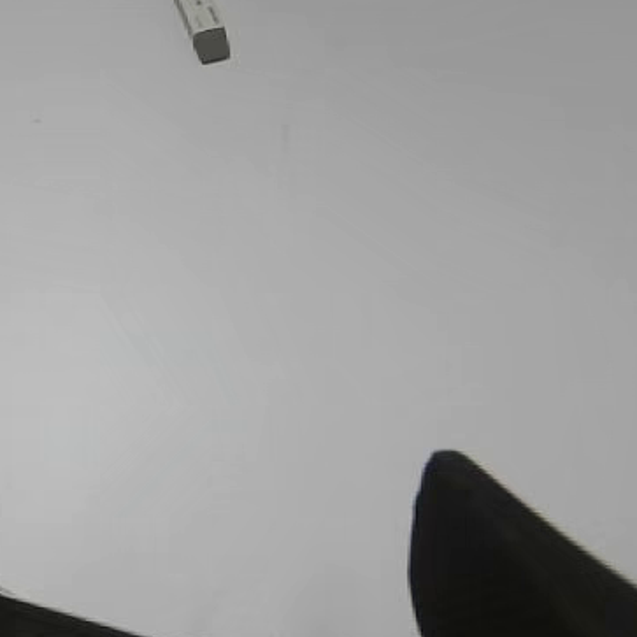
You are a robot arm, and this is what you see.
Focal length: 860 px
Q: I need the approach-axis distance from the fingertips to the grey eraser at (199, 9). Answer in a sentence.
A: Depth-wise, along the approach, the grey eraser at (199, 9) lies in front of the fingers by 35.5 centimetres.
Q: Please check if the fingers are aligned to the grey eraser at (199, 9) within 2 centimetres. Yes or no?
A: no
